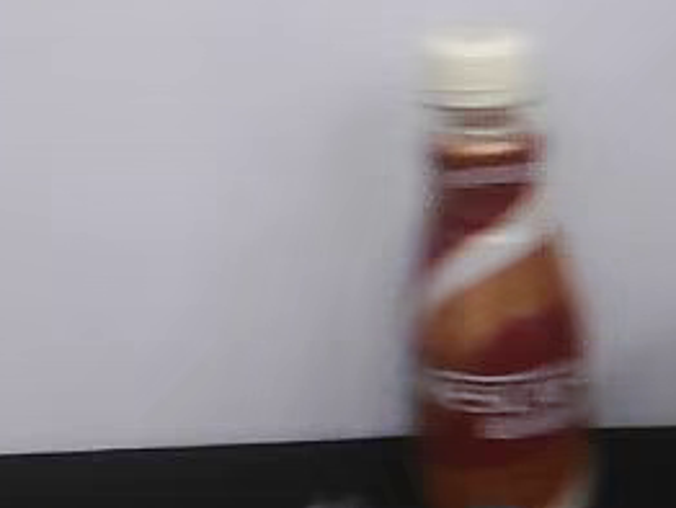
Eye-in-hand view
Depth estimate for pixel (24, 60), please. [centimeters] 43.6 cm
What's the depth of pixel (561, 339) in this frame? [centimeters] 38.4 cm
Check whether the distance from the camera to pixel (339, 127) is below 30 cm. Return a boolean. False
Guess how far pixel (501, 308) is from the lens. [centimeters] 37.8 cm
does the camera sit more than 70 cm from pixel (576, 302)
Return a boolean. False
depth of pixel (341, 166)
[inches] 17.4 in
